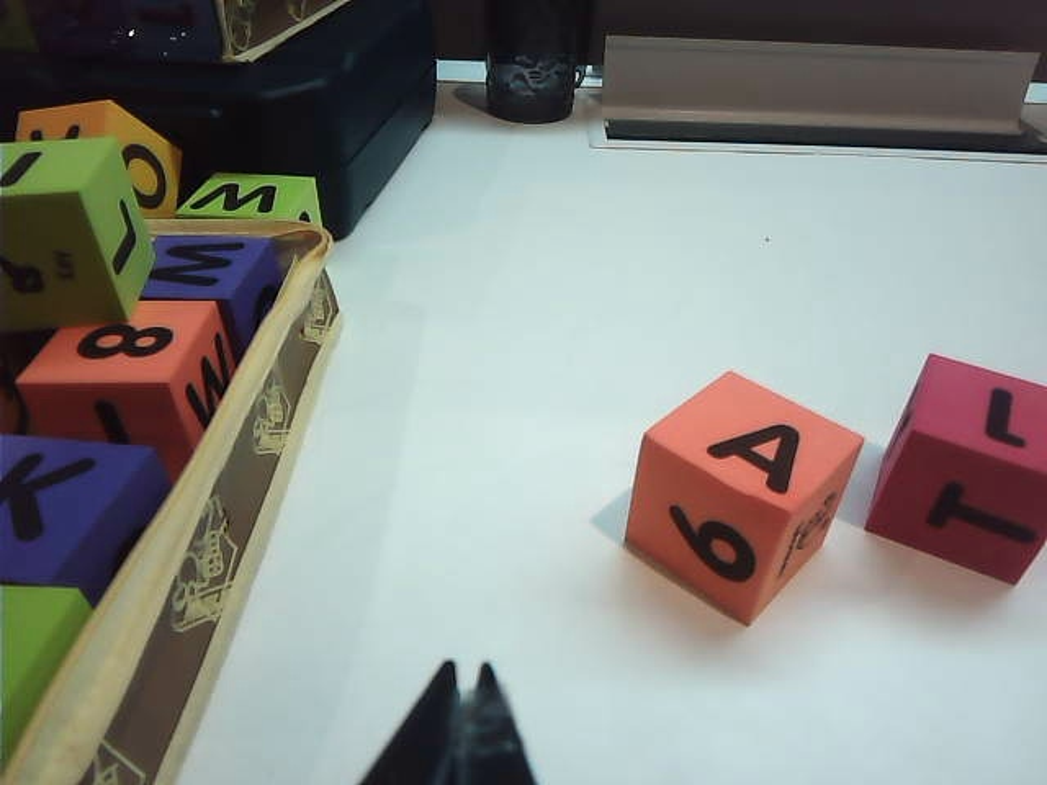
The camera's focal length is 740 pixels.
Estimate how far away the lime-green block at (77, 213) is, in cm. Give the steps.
True size: about 6.5 cm
Endpoints: (77, 139), (77, 322)
Size in the image = 322 - 139 = 183 px
Distance = focal length * true size / size in the image = 740 * 6.5 / 183 = 26.3 cm
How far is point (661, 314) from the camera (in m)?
0.386
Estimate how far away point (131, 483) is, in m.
0.206
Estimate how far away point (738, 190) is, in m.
0.515
